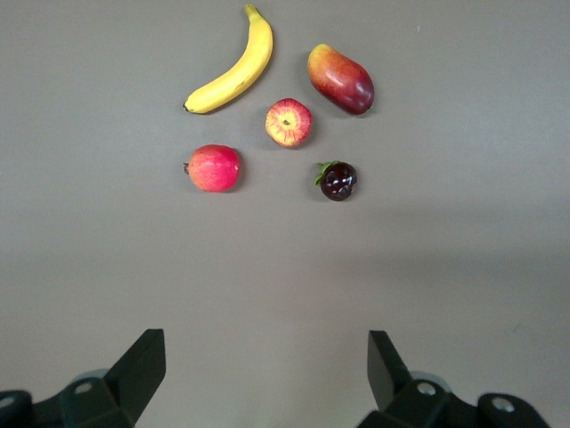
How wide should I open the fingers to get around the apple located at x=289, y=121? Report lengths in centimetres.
6.9 cm
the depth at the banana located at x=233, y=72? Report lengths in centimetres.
53.2 cm
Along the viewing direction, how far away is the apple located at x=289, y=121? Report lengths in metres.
0.503 m
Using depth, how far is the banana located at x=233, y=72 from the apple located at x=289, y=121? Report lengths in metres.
0.125 m
